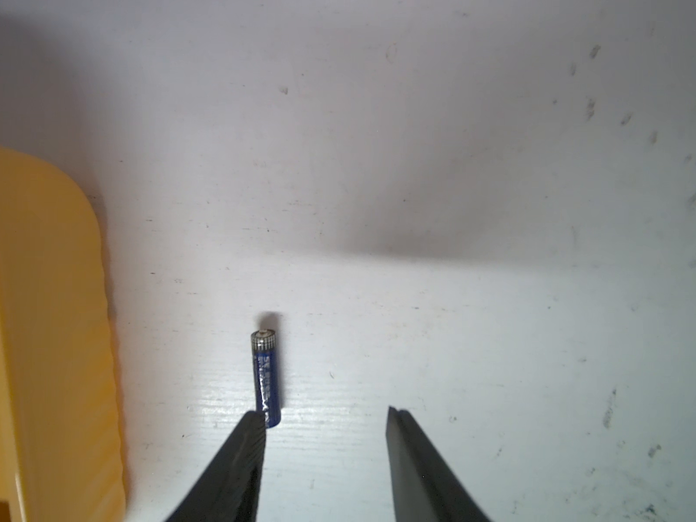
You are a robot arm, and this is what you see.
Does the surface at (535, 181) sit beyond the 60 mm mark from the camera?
Yes.
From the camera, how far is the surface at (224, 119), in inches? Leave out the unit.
5.7
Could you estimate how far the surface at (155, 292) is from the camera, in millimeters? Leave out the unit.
152
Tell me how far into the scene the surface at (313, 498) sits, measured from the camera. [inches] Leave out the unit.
6.7
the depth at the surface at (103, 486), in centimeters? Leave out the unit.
14.1
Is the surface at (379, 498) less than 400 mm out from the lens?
Yes.
